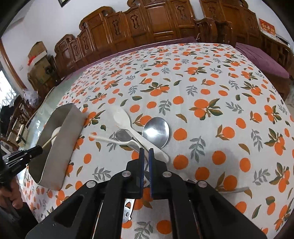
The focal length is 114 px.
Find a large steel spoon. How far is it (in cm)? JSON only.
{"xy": [156, 131], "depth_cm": 17.0}
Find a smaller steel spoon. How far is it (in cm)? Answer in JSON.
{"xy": [123, 135], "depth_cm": 19.4}
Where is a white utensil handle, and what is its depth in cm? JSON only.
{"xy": [106, 139], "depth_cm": 20.0}
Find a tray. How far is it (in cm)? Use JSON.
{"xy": [61, 143], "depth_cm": 17.9}
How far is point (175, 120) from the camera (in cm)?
18.3
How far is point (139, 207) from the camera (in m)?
0.12
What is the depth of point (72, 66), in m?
1.30
